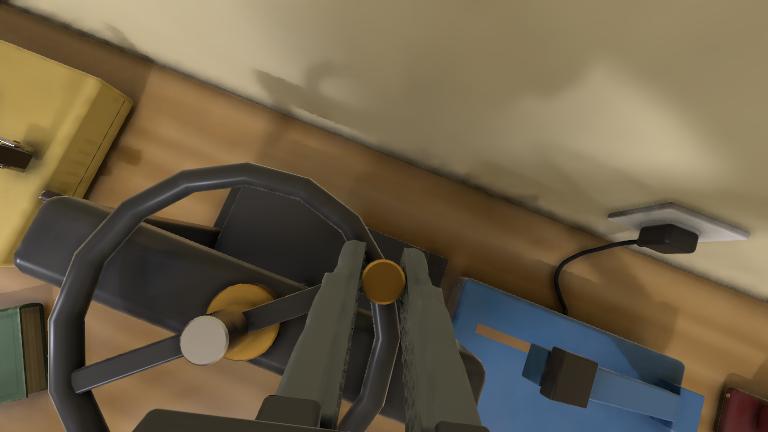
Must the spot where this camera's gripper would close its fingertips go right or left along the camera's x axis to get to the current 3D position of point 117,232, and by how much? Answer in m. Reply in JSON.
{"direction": "left", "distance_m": 0.142}

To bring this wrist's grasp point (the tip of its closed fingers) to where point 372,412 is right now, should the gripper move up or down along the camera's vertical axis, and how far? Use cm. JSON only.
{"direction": "down", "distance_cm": 7.8}

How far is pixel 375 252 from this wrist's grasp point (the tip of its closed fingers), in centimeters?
0.9

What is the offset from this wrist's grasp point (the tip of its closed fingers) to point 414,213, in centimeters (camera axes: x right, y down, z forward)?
(4.6, -2.6, 30.6)

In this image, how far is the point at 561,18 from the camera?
0.173 metres

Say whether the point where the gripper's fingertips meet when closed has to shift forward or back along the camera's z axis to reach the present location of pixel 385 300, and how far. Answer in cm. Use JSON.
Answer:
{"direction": "back", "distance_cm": 3.9}

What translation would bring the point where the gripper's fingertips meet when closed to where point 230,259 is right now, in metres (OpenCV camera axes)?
(-0.101, 0.006, 0.044)

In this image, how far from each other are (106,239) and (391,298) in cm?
15.7

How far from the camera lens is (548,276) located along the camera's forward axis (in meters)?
0.469

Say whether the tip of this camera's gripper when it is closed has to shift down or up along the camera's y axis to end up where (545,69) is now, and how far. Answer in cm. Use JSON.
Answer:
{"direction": "up", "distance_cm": 12.0}

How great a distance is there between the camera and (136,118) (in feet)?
1.554

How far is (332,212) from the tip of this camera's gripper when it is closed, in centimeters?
3.8

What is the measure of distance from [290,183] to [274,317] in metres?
0.072

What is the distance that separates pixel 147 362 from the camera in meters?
0.163

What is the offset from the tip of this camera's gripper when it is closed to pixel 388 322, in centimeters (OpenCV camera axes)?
(0.3, 3.4, 0.2)

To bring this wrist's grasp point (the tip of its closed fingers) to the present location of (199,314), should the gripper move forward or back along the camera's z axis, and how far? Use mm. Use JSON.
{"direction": "forward", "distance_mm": 28}

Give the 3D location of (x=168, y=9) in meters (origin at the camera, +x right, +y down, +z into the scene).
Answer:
(-0.218, -0.209, 0.323)

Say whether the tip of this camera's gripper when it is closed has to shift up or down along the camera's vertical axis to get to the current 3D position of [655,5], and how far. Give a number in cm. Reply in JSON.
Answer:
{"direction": "up", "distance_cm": 12.2}

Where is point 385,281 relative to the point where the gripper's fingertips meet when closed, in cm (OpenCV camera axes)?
(0.1, 0.4, -3.8)

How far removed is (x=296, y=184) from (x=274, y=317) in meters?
0.072
